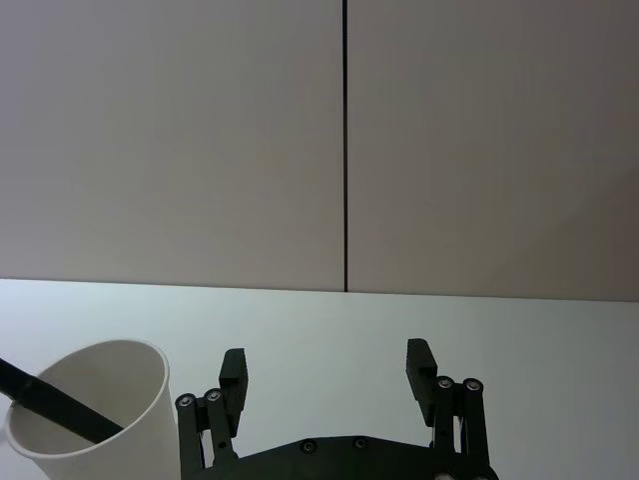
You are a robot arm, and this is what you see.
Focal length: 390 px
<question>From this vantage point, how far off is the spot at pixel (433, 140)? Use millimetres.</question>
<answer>397 millimetres</answer>
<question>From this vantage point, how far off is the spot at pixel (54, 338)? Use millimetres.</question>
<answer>443 millimetres</answer>
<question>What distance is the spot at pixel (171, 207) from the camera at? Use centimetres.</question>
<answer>47.3 centimetres</answer>
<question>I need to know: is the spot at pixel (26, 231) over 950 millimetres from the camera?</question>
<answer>No</answer>
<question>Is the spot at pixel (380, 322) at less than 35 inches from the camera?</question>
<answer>Yes</answer>
